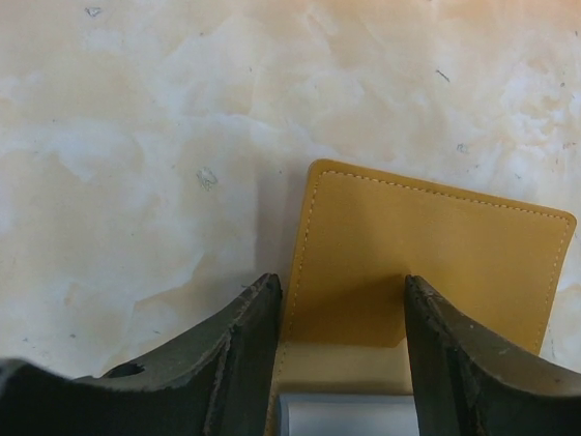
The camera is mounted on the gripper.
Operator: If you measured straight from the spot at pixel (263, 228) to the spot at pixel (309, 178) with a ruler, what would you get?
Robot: 2.4 cm.
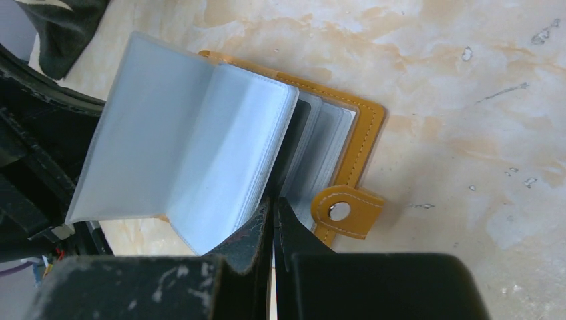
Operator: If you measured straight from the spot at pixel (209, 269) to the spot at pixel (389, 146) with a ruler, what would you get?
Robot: 12.4 cm.
